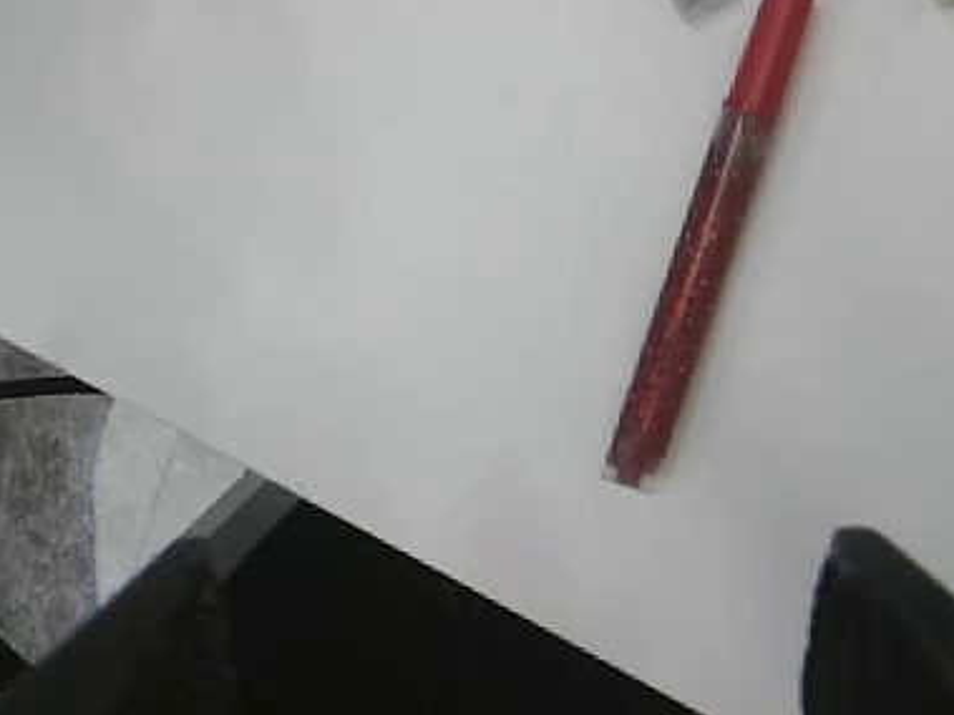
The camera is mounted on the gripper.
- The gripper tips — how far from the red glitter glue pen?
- Distance is 7.7 in.
